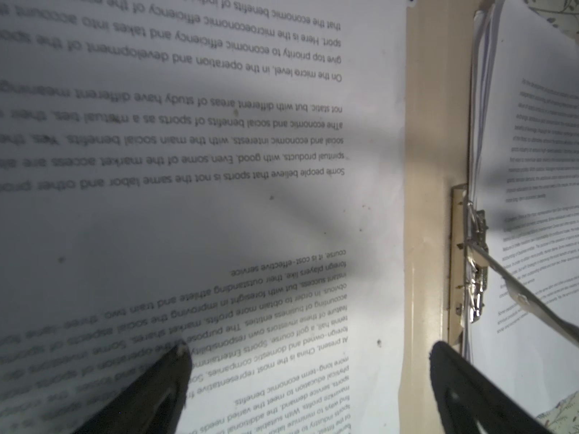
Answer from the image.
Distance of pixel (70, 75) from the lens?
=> 7.8 cm
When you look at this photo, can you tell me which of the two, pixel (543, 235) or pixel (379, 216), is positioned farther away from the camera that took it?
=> pixel (543, 235)
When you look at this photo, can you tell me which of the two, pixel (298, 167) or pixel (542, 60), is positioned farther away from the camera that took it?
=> pixel (542, 60)
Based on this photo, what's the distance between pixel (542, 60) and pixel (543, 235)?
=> 12.8 cm
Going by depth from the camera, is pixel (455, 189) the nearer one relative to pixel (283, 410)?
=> no
